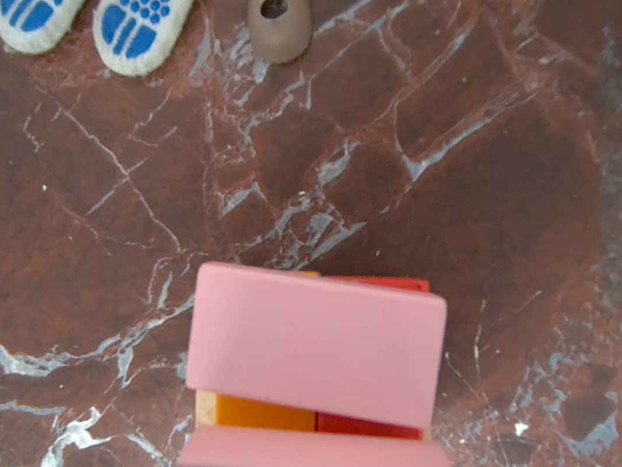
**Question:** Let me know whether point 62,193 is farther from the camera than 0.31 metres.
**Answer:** no

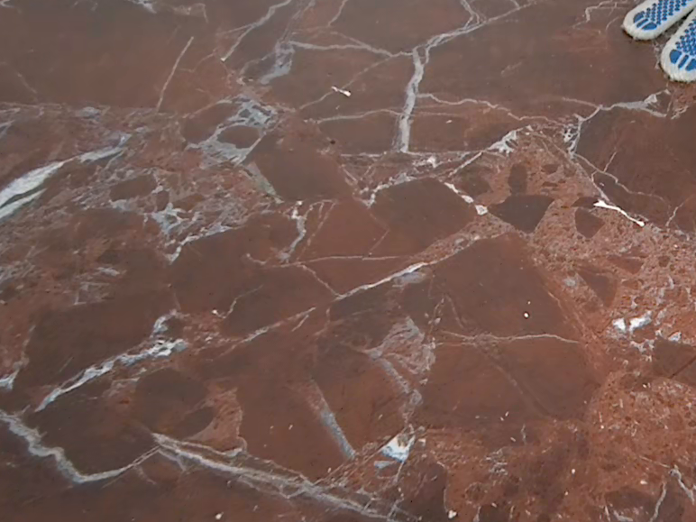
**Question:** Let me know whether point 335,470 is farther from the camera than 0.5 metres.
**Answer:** no

